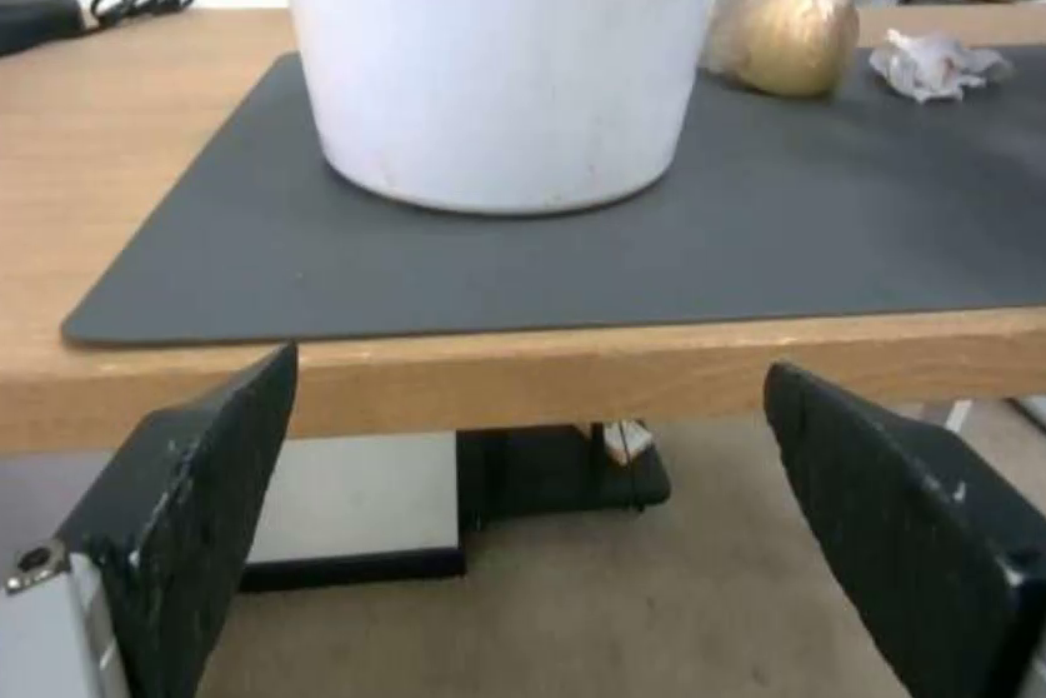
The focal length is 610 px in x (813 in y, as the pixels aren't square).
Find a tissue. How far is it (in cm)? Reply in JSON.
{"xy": [934, 61], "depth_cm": 43.7}
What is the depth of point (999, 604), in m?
0.074
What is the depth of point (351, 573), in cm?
113.0
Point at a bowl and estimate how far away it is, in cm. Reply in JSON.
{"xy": [506, 66], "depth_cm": 23.2}
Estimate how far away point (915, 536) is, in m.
0.087
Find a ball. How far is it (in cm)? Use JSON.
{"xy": [784, 23], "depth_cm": 41.0}
